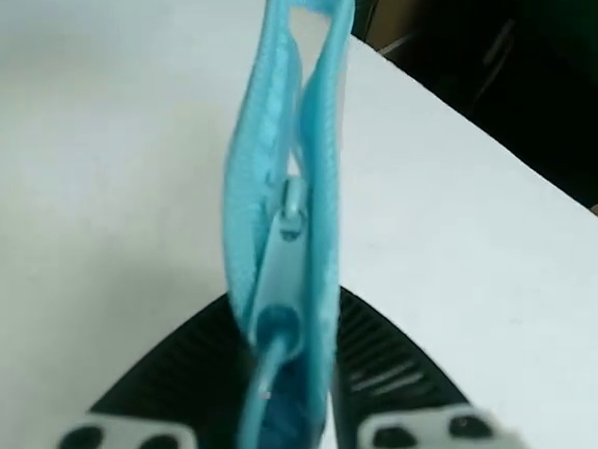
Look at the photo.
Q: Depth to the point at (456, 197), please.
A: 14.6 in
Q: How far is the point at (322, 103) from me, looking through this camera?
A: 4.7 in
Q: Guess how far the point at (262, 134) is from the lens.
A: 4.7 in
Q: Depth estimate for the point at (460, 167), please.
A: 15.4 in
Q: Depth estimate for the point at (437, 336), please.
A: 12.0 in
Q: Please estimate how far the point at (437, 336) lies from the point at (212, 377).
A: 9.4 in
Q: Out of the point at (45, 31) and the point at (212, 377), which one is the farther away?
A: The point at (45, 31)
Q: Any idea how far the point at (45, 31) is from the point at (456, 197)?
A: 14.1 in
